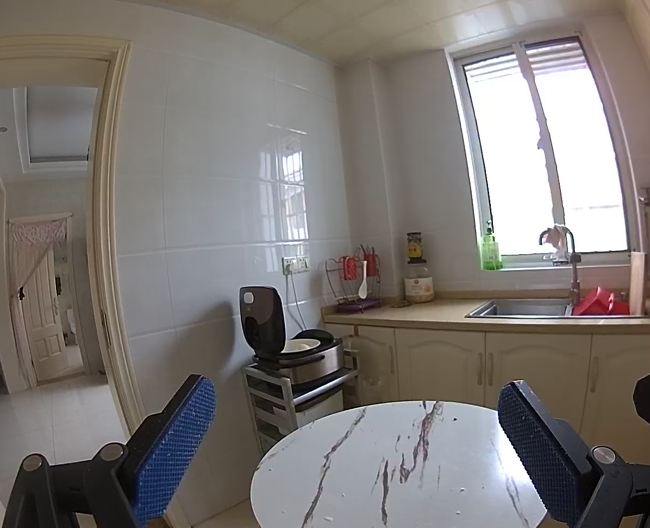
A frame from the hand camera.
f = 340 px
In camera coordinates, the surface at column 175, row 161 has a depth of 1.3 m.
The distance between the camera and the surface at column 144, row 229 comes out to 1.2 m.
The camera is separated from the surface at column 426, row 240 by 1.9 m.
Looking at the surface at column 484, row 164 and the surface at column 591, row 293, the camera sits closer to the surface at column 591, row 293.
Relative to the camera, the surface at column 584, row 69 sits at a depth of 1.3 m.
